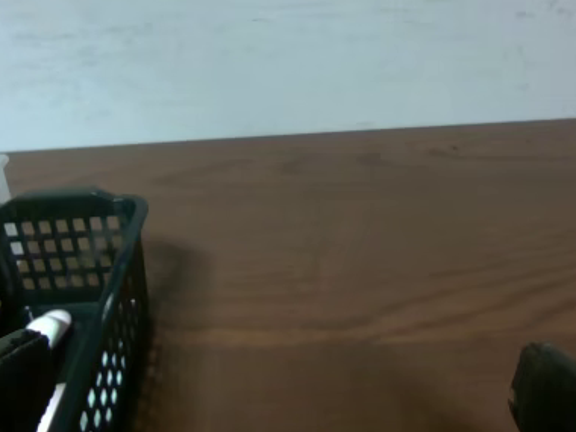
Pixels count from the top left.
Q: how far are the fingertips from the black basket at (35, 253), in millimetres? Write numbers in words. three hundred three millimetres
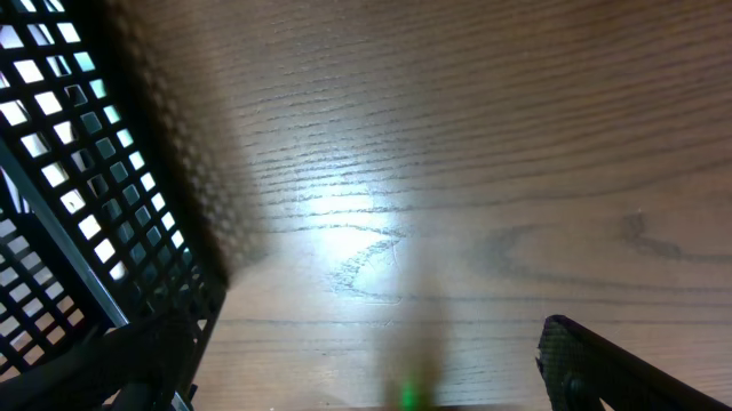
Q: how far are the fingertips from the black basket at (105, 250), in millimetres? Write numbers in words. one hundred twenty-eight millimetres
